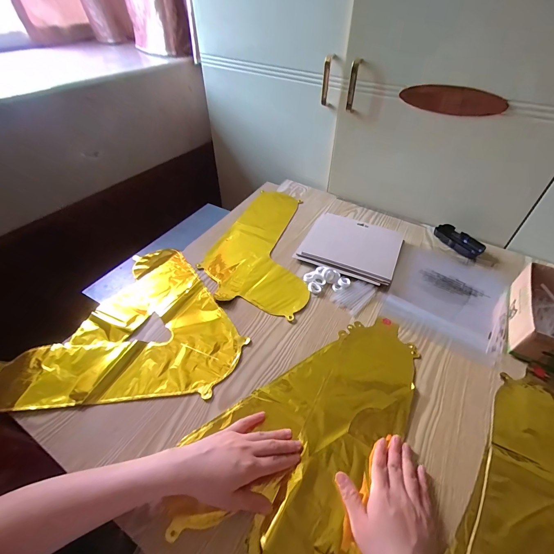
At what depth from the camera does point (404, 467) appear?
14.74 inches

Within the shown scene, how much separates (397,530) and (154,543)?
0.264 meters

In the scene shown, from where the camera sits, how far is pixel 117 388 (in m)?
0.456

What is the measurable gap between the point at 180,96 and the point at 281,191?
23.73 inches

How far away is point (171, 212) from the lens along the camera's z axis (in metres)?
1.178

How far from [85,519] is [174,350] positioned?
234mm

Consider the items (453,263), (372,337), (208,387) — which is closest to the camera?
(208,387)

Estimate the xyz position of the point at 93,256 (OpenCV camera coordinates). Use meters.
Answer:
(-0.625, -0.069, 1.014)

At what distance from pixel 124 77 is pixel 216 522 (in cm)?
114.1

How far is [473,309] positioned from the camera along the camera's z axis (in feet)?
1.935

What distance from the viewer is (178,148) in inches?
47.35

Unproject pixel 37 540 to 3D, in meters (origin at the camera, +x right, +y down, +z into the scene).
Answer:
(-0.230, 0.253, 0.286)

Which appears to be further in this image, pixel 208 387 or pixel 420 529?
pixel 208 387

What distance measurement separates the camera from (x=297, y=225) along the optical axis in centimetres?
75.8

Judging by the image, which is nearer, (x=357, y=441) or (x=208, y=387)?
(x=357, y=441)

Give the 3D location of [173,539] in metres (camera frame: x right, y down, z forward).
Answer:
(-0.116, 0.295, 0.334)

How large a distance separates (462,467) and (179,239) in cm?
71.8

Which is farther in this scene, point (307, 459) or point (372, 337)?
point (372, 337)

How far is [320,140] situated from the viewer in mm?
1143

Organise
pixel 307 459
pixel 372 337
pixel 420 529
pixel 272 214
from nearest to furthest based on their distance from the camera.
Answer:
pixel 420 529 → pixel 307 459 → pixel 372 337 → pixel 272 214

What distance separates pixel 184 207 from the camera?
121.8 cm

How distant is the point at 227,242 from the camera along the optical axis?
703 millimetres

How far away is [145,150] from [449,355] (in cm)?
114.9
